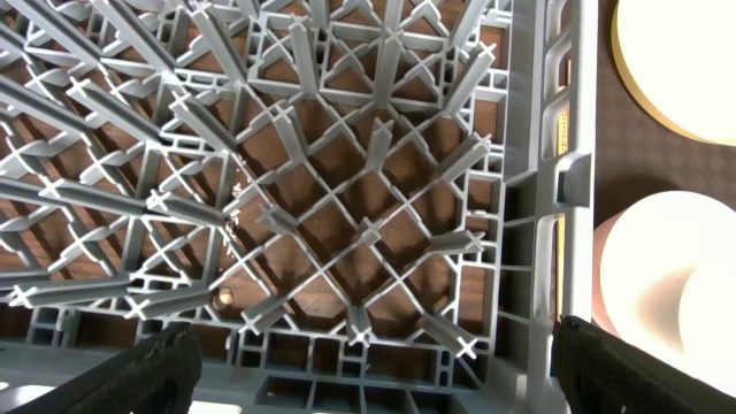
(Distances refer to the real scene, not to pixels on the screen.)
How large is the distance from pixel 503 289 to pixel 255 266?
0.179 m

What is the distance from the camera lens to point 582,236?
0.189 metres

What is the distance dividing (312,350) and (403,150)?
0.158 m

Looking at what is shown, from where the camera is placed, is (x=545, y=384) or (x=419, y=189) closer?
(x=545, y=384)

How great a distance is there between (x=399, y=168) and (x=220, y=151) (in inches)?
5.10

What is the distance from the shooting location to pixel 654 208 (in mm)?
243

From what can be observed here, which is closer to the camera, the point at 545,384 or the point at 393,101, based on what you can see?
the point at 545,384

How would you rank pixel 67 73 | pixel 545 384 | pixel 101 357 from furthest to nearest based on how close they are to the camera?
pixel 67 73
pixel 101 357
pixel 545 384

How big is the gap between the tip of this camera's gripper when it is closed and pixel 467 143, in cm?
14.3

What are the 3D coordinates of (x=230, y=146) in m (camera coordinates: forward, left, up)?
(0.261, 0.098, 0.043)

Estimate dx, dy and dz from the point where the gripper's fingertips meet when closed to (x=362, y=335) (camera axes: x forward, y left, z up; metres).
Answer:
(0.142, 0.004, -0.047)

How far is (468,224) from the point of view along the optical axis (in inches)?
10.93

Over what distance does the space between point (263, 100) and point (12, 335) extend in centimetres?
23.3

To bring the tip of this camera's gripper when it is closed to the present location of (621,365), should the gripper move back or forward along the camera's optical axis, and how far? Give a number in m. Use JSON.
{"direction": "back", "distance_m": 0.025}

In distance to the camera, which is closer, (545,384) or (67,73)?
(545,384)

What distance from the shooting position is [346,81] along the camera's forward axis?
287mm

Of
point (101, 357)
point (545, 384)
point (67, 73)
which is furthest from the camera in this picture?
point (67, 73)

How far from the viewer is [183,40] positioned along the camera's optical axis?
28.4 cm

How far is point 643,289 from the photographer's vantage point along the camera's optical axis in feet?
0.738

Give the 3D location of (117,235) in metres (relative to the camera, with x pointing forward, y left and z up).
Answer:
(0.263, 0.180, -0.019)

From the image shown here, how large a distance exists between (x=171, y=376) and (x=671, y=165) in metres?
0.370

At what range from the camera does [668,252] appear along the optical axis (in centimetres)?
22.9

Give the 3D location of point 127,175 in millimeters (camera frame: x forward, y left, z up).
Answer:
(267, 176, 23)

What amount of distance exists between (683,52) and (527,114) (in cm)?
18.0

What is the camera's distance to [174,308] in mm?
212

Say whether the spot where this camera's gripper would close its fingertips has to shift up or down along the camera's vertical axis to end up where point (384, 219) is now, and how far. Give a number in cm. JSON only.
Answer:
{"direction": "up", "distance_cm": 2.6}

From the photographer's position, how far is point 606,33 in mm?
308
